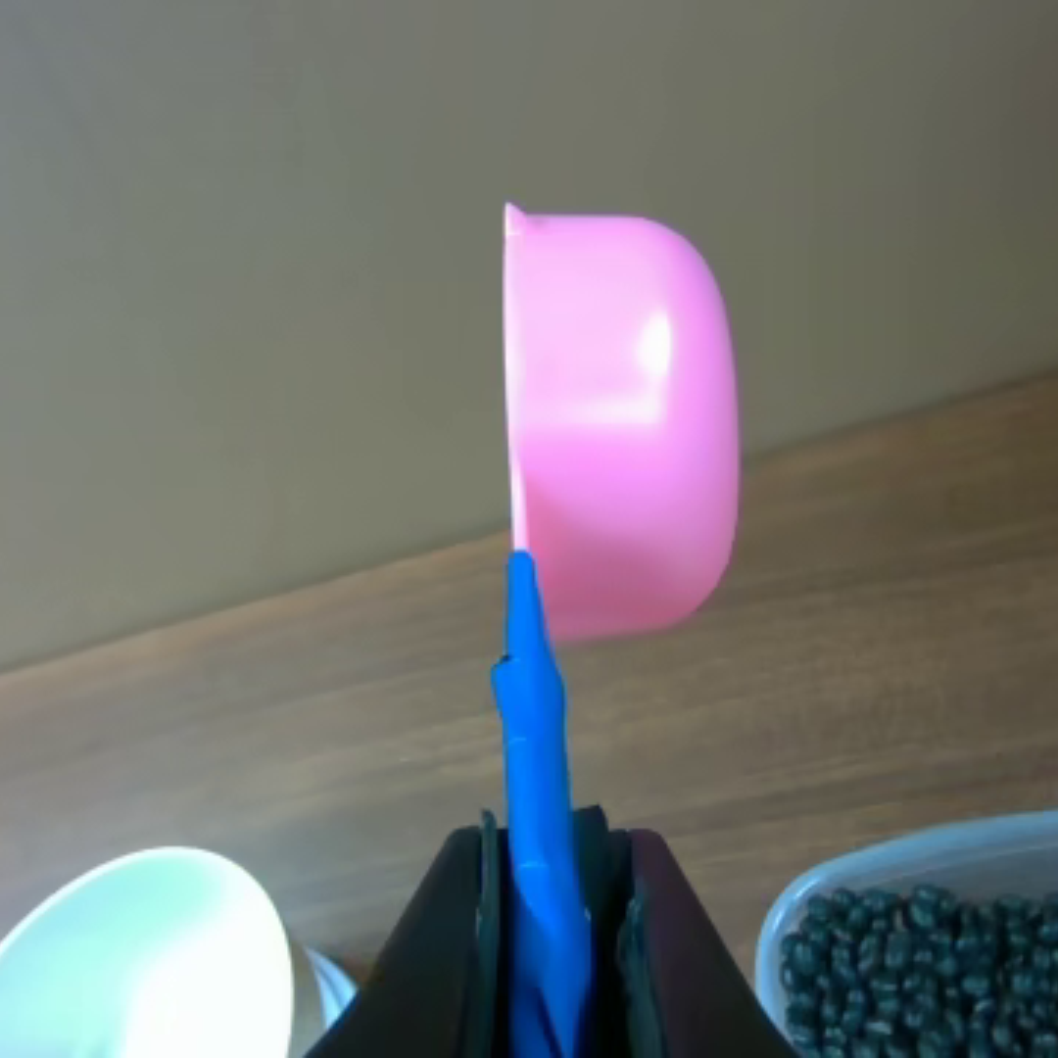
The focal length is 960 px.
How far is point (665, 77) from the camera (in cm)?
43.8
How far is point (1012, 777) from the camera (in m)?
0.422
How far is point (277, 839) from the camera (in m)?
0.523
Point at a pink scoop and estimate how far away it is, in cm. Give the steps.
Position in the image: (615, 327)
Edge pixels: (613, 219), (632, 630)
Span in pixels = √((632 − 613)² + (630 − 219)²) = 411 px
Physical span ≈ 6.0 cm
Distance = focal length × physical span ÷ span in pixels = 960 × 6.0 ÷ 411 = 14.0 cm
